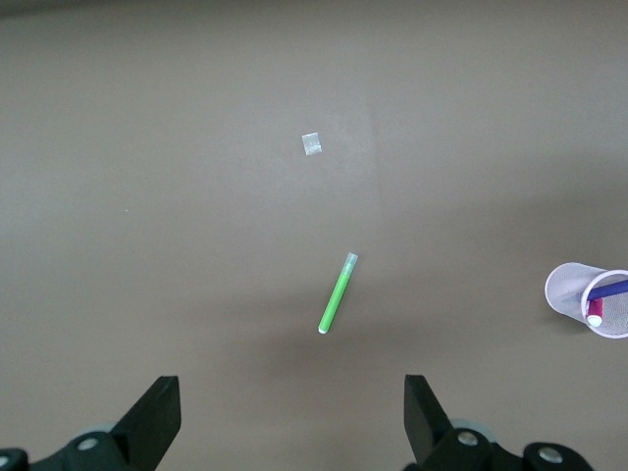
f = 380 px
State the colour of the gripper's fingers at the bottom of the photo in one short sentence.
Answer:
The gripper's fingers are black.
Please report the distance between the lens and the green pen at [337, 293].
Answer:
Its depth is about 57.7 cm.
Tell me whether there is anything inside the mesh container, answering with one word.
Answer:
Yes
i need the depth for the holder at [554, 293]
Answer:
It's roughly 55.4 cm from the lens.
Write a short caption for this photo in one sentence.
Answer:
A robot gripper hovers over a plain surface with a marker lying in the middle and a mesh holder off to the right.
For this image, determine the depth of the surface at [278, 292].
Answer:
The camera is 58.9 cm from the surface at [278, 292].
